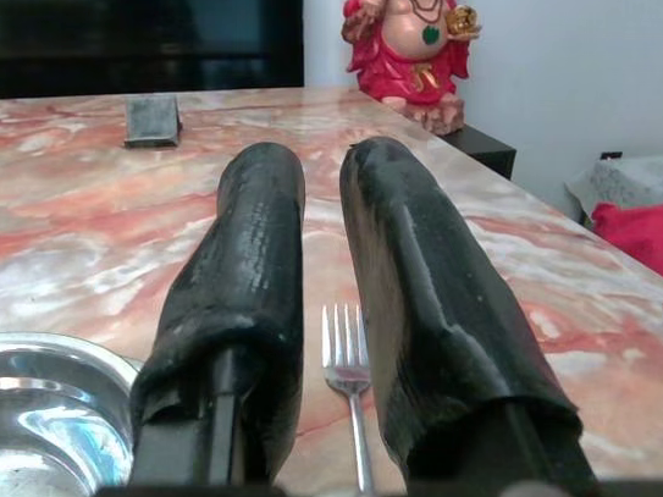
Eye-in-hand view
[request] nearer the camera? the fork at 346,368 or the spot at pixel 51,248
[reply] The fork at 346,368.
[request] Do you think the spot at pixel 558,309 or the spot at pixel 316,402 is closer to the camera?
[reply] The spot at pixel 316,402.
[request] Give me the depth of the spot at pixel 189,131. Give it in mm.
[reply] About 641 mm.
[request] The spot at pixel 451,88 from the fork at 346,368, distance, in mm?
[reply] About 1109 mm.
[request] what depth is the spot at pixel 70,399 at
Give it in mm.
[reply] About 188 mm.
